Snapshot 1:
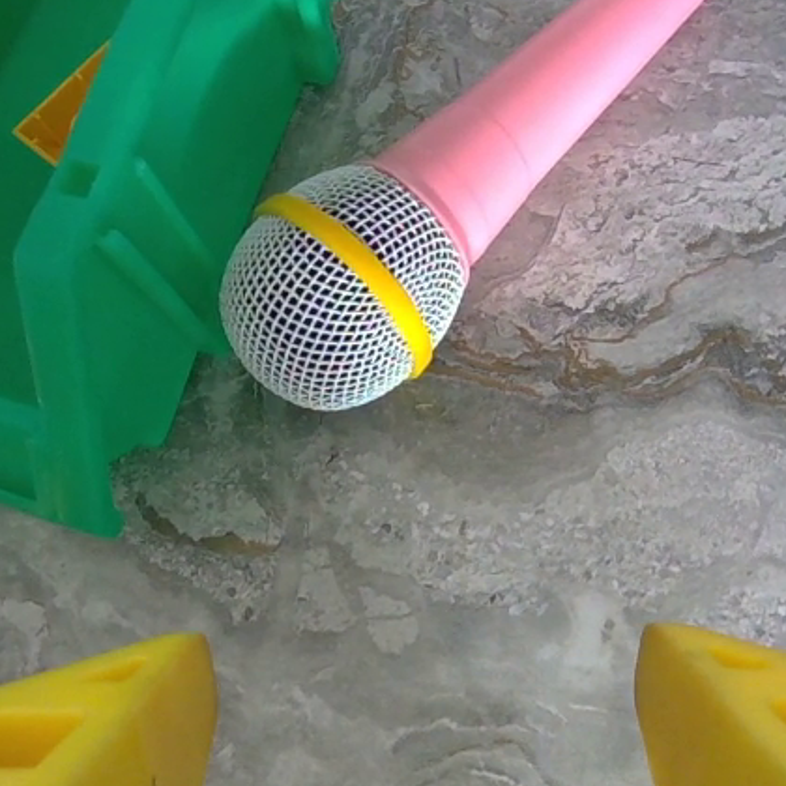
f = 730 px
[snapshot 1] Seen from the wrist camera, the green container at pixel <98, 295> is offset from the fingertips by 6 cm left.
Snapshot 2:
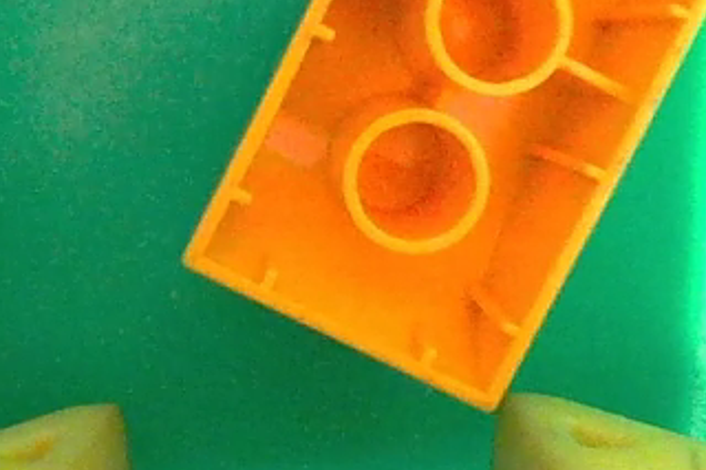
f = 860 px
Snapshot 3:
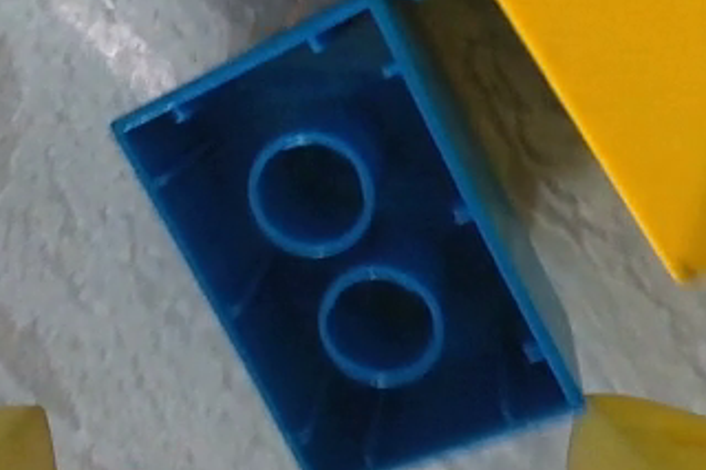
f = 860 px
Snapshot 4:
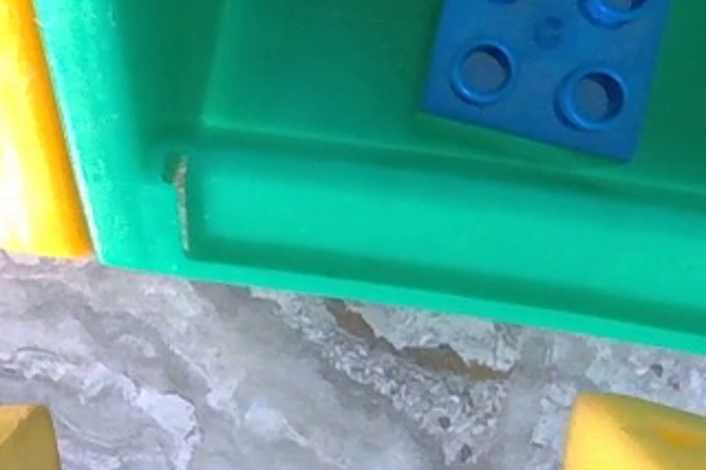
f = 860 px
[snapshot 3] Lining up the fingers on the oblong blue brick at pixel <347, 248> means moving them 0 cm right and 2 cm up.
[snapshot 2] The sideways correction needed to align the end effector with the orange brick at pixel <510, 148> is 2 cm right.
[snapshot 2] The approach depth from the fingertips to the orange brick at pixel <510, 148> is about 1 cm.
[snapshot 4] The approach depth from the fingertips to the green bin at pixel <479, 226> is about 4 cm.
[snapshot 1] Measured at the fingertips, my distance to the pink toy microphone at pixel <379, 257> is 8 cm.
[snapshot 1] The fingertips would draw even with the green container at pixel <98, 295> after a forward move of 6 cm.
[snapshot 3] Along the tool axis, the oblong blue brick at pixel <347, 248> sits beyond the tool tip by 1 cm.
